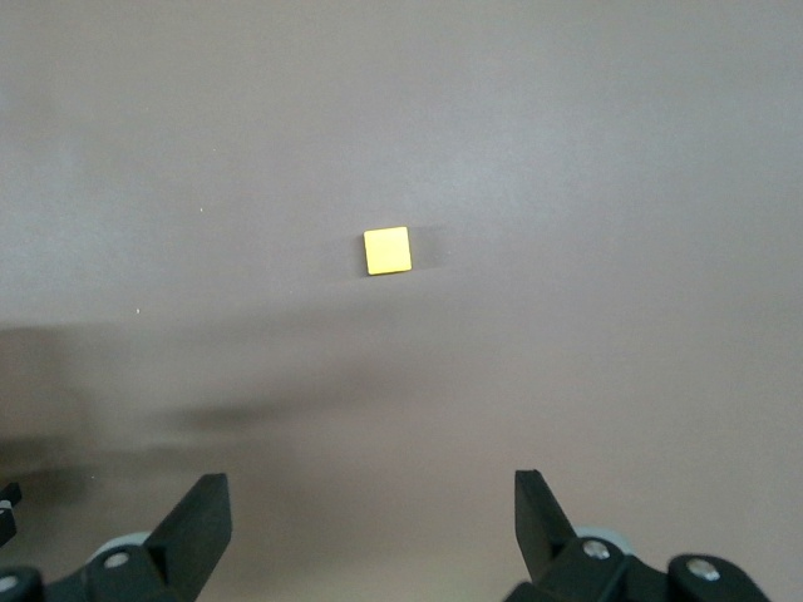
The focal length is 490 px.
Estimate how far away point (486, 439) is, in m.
0.646
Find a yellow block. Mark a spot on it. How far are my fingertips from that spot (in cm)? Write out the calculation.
Where the fingertips would meet: pixel (372, 479), depth ≈ 16.4 cm
Yellow block: pixel (385, 245), depth ≈ 57.2 cm
Forward = object depth − fingertip depth = 57.2 − 16.4 = 40.8 cm
Right of the fingertips ≈ -1.1 cm
Down from the fingertips ≈ -12.8 cm
Total distance = √(forward² + right² + down²) = √(40.8² + (-1.1)² + (-12.8)²) = 42.8 cm
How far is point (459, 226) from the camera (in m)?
0.606
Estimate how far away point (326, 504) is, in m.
0.660
